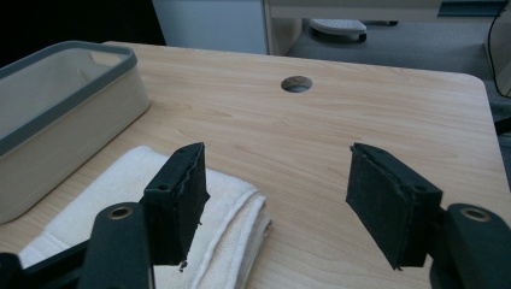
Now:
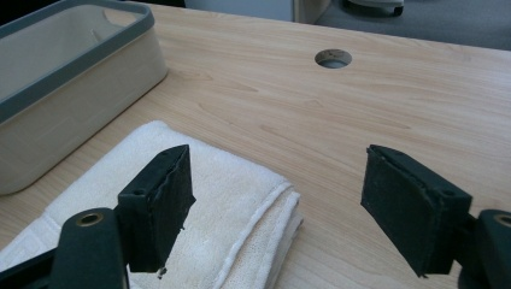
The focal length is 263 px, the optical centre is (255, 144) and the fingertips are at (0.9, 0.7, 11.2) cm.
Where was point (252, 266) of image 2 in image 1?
[227, 258]
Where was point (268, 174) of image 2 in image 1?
[238, 182]
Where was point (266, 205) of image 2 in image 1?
[237, 207]
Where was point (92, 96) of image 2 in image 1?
[82, 129]
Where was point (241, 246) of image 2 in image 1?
[217, 242]
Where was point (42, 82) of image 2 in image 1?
[38, 119]
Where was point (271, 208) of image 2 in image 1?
[241, 210]
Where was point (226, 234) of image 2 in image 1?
[205, 233]
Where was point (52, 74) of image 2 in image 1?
[47, 111]
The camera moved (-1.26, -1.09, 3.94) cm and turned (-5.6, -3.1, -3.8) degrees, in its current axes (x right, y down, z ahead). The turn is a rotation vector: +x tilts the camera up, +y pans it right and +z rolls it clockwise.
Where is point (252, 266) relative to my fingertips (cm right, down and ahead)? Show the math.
Match in image 1: (227, 258)
Lens distortion: small
Corrected for the turn = (227, 258) rotated by (5.6, 3.1, 3.8) degrees = (236, 227)
Disparity in y = 227 - 266 = -39 px
Pixels from centre = 227 - 144 = 83 px
Depth = (focal length · move down - pixels from centre · move ahead) / disparity = (263 · (-1.09) - 83 · 3.94) / (-39) = (-286.67 - 327.02) / (-39) = -613.69 / (-39) = 15.7 cm
Right of the camera = (x - centre x) · depth / focal length = (252 - 255) · 15.7 / 263 = -0.2 cm
Down from the camera = (y - centre y) · depth / focal length = (266 - 144) · 15.7 / 263 = 7.3 cm
Offset = (right, down, depth) - fingertips = (-0.2, 7.3, 15.7) - (0.9, 0.7, 11.2) = (-1.1, 6.6, 4.5) cm
If I closed now, would that point be between the fingertips? no
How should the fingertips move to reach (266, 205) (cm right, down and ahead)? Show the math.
Match in image 1: (237, 207)
Lens distortion: small
Corrected for the turn = (237, 207) rotated by (5.6, 3.1, 3.8) degrees = (248, 179)
Disparity in y = 179 - 205 = -26 px
Pixels from centre = 179 - 144 = 35 px
Depth = (focal length · move down - pixels from centre · move ahead) / disparity = (263 · (-1.09) - 35 · 3.94) / (-26) = (-286.67 - 137.9) / (-26) = -424.57 / (-26) = 16.3 cm
Right of the camera = (x - centre x) · depth / focal length = (266 - 255) · 16.3 / 263 = 0.7 cm
Down from the camera = (y - centre y) · depth / focal length = (205 - 144) · 16.3 / 263 = 3.8 cm
Offset = (right, down, depth) - fingertips = (0.7, 3.8, 16.3) - (0.9, 0.7, 11.2) = (-0.2, 3.1, 5.1) cm
If I closed now, would that point be between the fingertips? no
